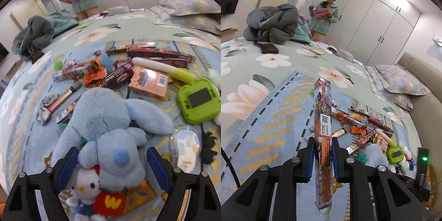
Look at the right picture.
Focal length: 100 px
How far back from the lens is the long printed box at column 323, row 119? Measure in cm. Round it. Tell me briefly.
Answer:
Measured from the camera, the long printed box at column 323, row 119 is 11 cm away.
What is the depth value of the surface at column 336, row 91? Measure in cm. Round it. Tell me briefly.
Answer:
Measured from the camera, the surface at column 336, row 91 is 45 cm away.
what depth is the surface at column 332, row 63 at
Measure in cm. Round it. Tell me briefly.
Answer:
The distance between the lens and the surface at column 332, row 63 is 71 cm.
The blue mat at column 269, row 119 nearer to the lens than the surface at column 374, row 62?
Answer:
yes
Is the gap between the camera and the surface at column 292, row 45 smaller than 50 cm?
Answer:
no
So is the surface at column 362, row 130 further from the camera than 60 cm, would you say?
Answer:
no
